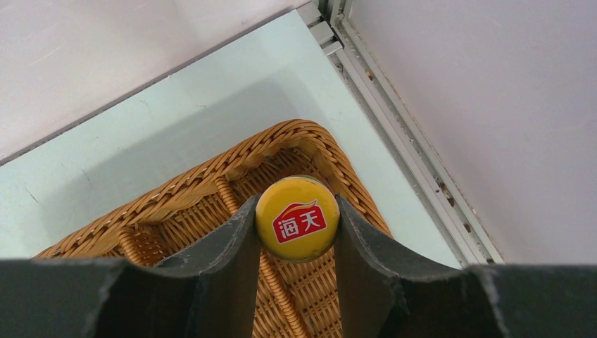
Where along the depth axis is the red sauce bottle at pixel 296,220, counting from the camera (metres)?
0.114
Where along the depth axis is the wicker tray at pixel 212,175, counting from the camera (metres)?
0.256
Where along the depth axis is point 377,127, counting from the camera (metres)?
0.359
Where along the depth axis is point 574,72, counting from the camera (metres)?
0.182
Where along the depth axis is point 578,72, counting from the camera (metres)?
0.180
